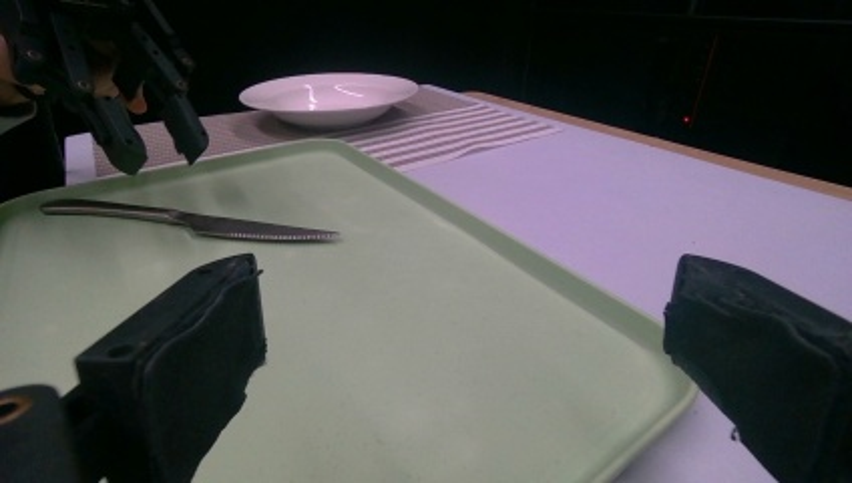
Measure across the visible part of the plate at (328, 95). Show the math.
True size ~ 18.4 cm
Opposite edges: (240, 100), (402, 100)
Size in the image = 402 - 240 = 162 px
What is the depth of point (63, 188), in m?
0.319
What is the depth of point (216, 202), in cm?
32.9
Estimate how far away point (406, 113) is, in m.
0.559
